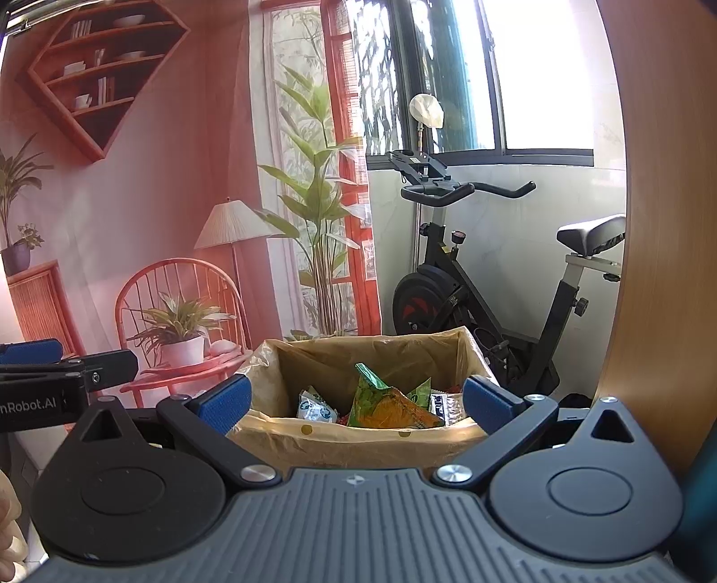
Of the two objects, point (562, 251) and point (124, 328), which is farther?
point (562, 251)

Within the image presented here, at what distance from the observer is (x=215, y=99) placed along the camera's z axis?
2.576ft

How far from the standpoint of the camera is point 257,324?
3.411 ft

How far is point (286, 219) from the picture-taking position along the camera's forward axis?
3.310ft

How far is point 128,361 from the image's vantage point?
155 mm

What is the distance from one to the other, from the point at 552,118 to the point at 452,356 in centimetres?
120.6

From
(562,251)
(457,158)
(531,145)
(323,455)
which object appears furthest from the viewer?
(457,158)

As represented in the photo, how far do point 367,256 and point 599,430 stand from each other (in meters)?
1.147

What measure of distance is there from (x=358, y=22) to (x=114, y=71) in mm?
1383

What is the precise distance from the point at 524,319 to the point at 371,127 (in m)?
1.204

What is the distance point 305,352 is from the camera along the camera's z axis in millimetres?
491

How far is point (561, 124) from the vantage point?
102.6cm

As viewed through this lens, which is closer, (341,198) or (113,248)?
(113,248)

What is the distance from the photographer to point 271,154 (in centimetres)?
92.7

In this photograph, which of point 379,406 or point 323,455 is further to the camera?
point 379,406

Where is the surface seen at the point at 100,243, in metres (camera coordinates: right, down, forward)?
(-0.699, -0.143, 0.714)

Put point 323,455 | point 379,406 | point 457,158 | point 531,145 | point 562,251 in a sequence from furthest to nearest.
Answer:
point 457,158
point 531,145
point 562,251
point 379,406
point 323,455

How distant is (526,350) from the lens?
40.24 inches

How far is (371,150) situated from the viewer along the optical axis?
5.329 ft

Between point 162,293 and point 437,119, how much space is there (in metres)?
1.426

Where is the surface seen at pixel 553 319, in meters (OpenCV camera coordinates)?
(0.600, 0.071, 0.889)

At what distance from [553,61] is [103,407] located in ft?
5.098

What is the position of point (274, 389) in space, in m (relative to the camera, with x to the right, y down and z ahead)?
(-0.117, 0.135, 0.462)
